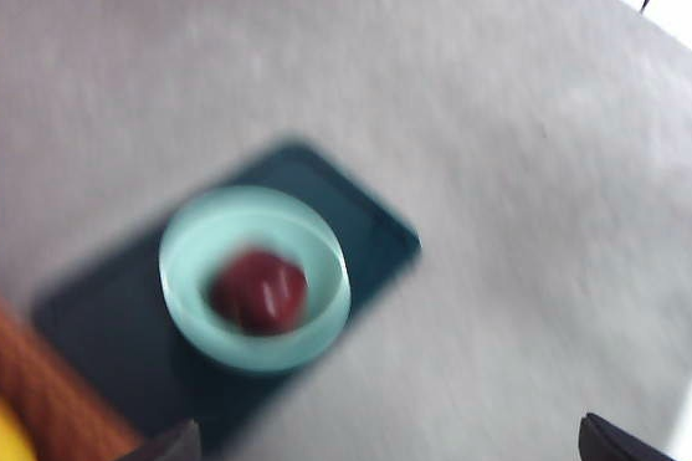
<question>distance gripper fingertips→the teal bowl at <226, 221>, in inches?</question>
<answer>Estimated at 12.9 in.</answer>
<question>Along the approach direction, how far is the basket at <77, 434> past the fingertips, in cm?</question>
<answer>Roughly 15.5 cm ahead of the tips.</answer>
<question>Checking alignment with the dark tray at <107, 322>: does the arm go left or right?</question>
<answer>Confirmed: left.</answer>
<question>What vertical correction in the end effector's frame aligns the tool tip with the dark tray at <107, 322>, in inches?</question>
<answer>The TCP, moving up or down in gripper coordinates to center on the dark tray at <107, 322>, needs to go 3.2 in down.</answer>
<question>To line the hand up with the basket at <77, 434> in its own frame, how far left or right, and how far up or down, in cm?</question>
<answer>To center the basket at <77, 434> on the tool axis, the gripper moves 17.0 cm left and 10.5 cm down.</answer>
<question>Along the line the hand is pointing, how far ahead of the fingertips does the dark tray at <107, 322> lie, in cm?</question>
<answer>Looks like 25.6 cm.</answer>
